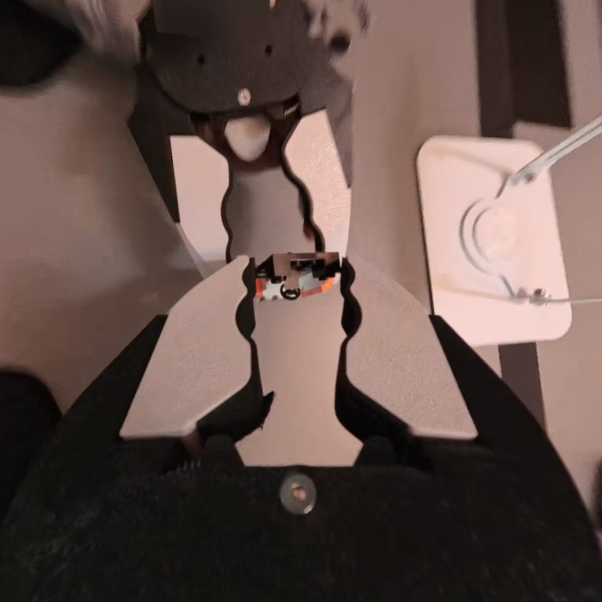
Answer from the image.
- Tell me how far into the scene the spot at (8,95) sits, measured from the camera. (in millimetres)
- 256 millimetres
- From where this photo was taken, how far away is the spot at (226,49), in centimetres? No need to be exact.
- 13 centimetres
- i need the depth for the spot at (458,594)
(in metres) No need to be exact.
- 0.04 metres
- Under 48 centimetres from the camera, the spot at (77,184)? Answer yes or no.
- yes
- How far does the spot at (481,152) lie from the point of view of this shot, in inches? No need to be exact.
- 13 inches
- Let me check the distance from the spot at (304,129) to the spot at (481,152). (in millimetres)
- 294 millimetres
